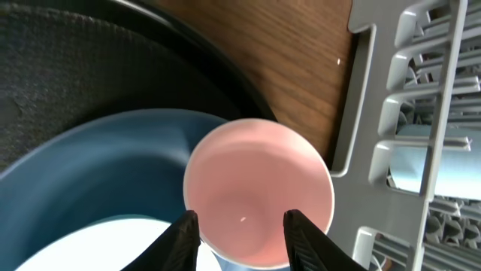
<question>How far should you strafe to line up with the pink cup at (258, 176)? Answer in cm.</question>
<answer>Around 1.1 centimetres to the right.</answer>
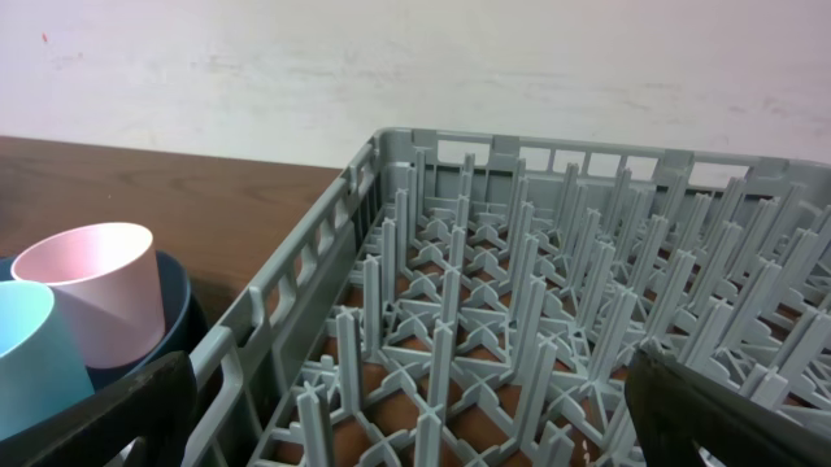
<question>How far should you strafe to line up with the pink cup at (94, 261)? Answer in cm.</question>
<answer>Around 22.0 centimetres to the left.</answer>
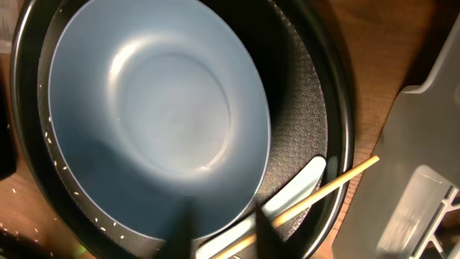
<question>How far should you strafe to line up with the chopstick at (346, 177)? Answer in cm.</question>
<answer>Around 8.2 centimetres to the right.</answer>
